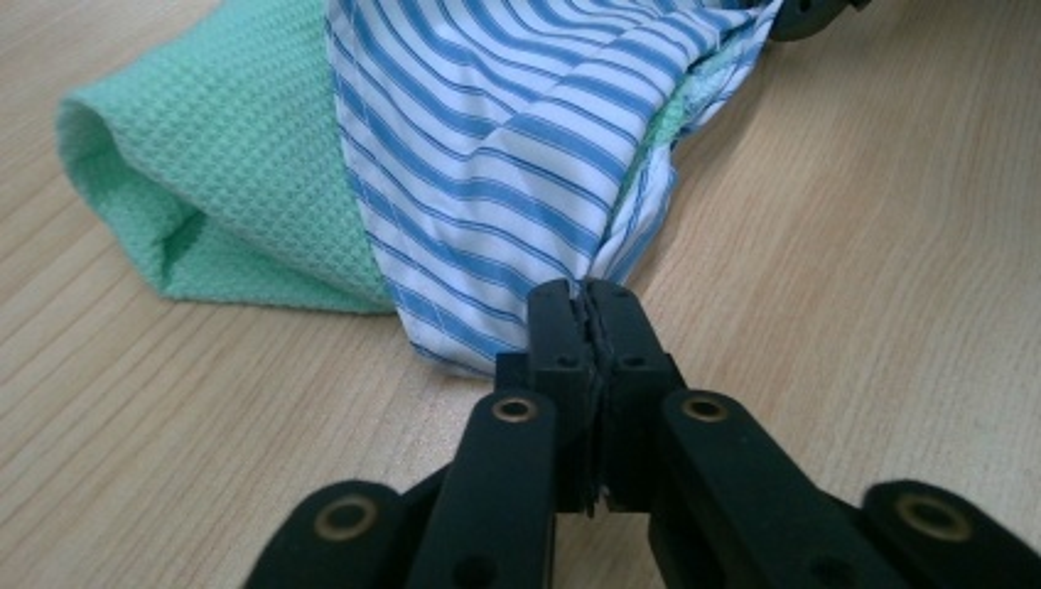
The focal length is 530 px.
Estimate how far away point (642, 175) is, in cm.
10.9
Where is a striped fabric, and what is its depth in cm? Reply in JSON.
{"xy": [504, 94], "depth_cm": 12.7}
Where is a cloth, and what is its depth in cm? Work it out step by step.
Position in the image: (200, 148)
Opposite edges: (182, 37), (241, 300)
Apparent span = sqrt((241 - 182)**2 + (300 - 37)**2) = 270 px
Physical span ~ 5.6 cm
Distance from the camera = focal length * physical span / apparent span = 530 * 5.6 / 270 = 11.0 cm
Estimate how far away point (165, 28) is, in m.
0.167
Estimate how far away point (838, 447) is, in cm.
11.0
